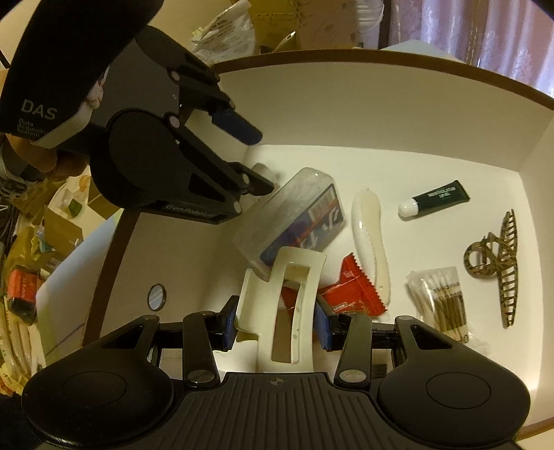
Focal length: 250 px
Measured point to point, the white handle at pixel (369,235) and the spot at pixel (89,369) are twenty centimetres apart.
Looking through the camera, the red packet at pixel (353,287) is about seventeen centimetres away.
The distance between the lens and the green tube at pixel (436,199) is nineteen centimetres.
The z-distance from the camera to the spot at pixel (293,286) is fourteen centimetres.
